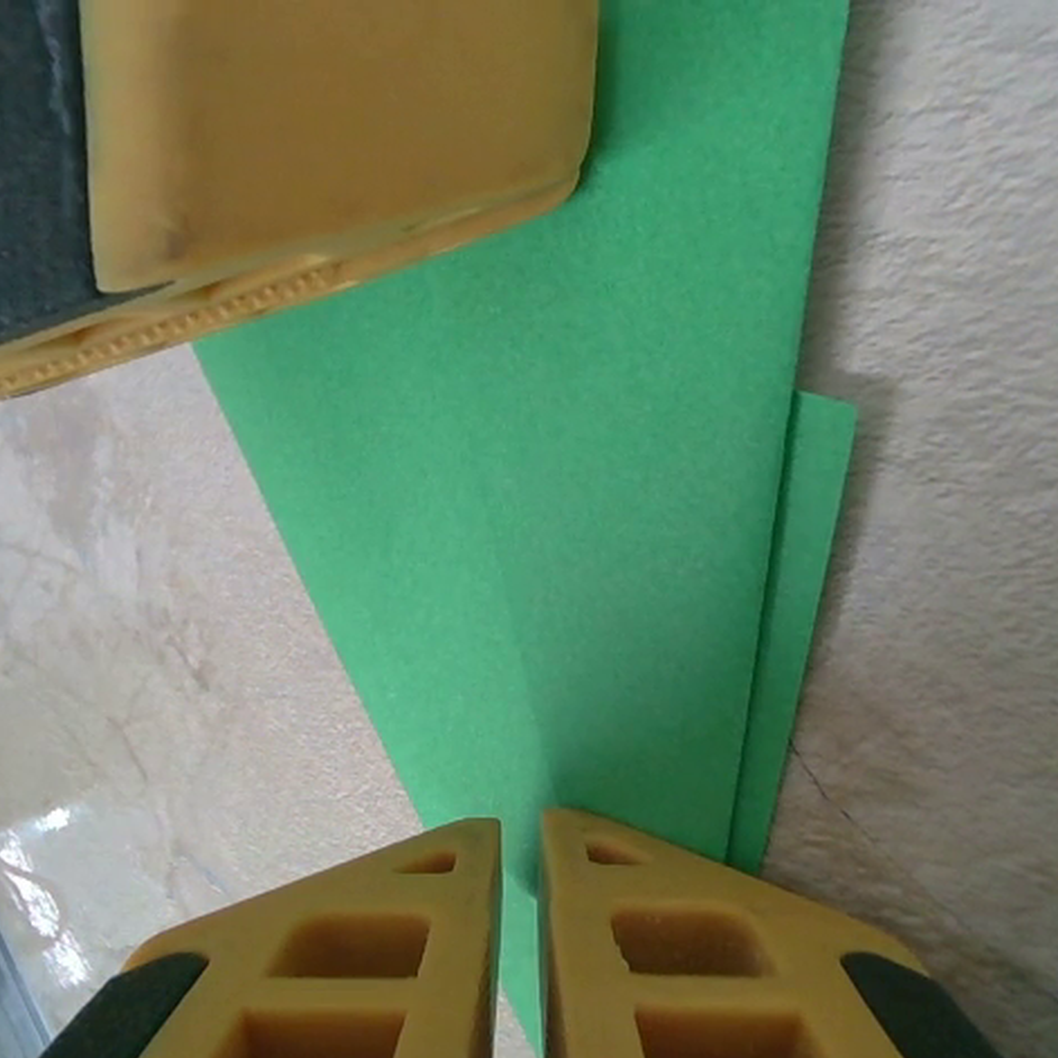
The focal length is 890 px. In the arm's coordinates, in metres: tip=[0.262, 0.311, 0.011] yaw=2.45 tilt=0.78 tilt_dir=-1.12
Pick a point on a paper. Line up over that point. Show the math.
Paper: pixel (571, 450)
Where the gripper would land: (546, 841)
Gap right in the picture: about 0.006 m
Gap up in the picture: about 0.043 m
Picture right, in the arm's axes = (cos(yaw), sin(yaw)) = (cos(2.45), sin(2.45)) = (-0.770, 0.638)
Picture up, in the arm's axes = (-sin(yaw), cos(yaw)) = (-0.638, -0.770)
Move = gap right * picture right + gap up * picture up = 0.006 * (-0.770, 0.638) + 0.043 * (-0.638, -0.770) = (-0.032, -0.029) m
New position = tip + move = (0.262, 0.311) + (-0.032, -0.029) = (0.230, 0.282) m
Distance to move = sqrt((-0.032)^2 + (-0.029)^2) = 0.043 m
Lined up to begin with (within 0.02 m)? 0.043 >= 0.02, so no
